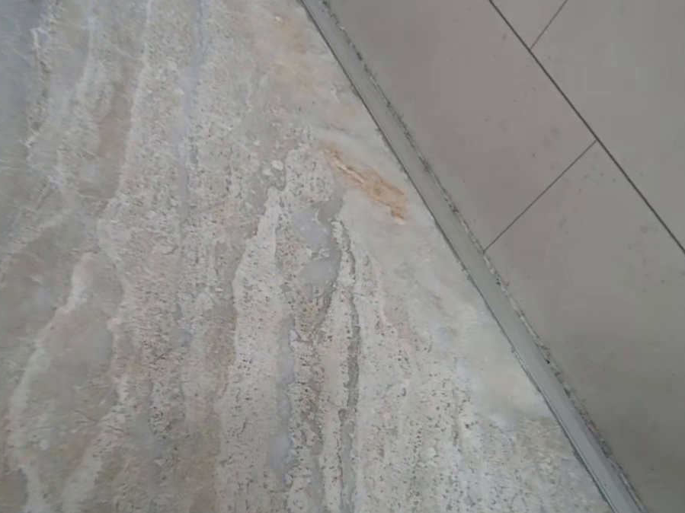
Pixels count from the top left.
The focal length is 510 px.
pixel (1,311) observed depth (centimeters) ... 17
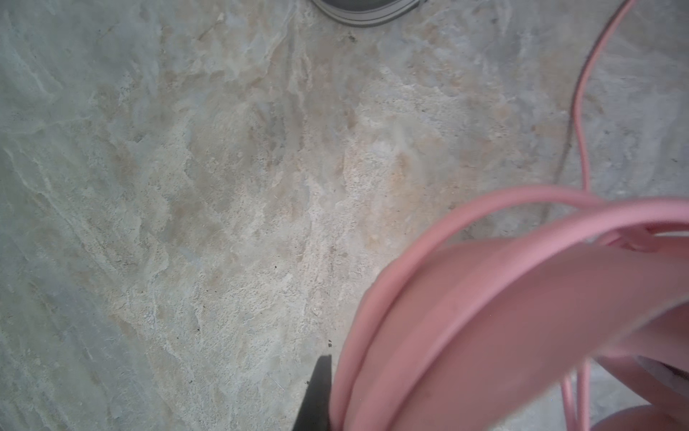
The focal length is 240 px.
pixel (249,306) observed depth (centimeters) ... 26
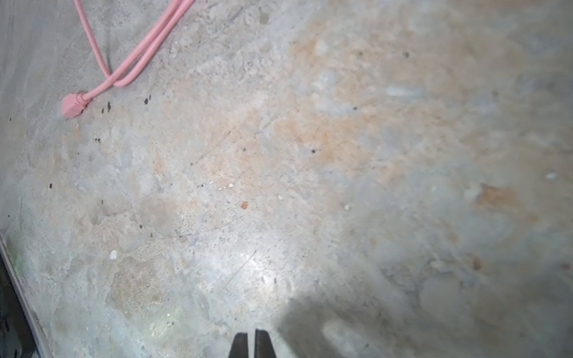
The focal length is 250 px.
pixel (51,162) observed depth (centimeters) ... 22
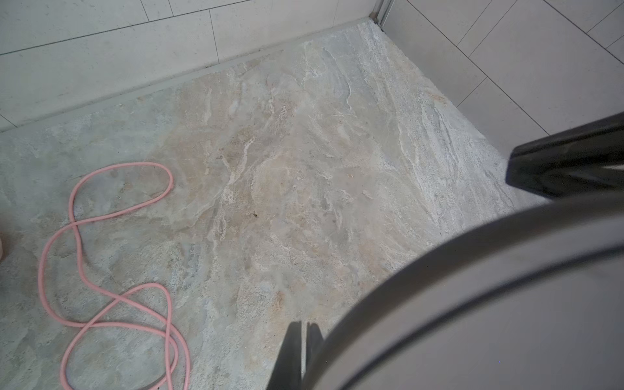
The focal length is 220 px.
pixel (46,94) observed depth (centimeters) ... 33
